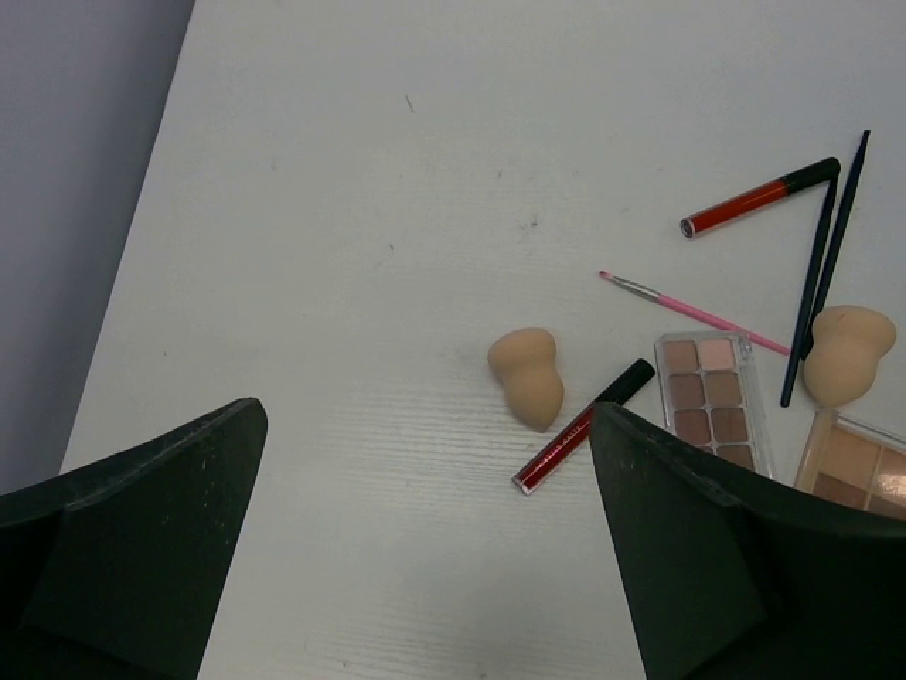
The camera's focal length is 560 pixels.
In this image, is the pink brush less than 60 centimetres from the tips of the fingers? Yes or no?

yes

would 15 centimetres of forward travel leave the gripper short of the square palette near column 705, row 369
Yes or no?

no

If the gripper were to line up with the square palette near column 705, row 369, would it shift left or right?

right

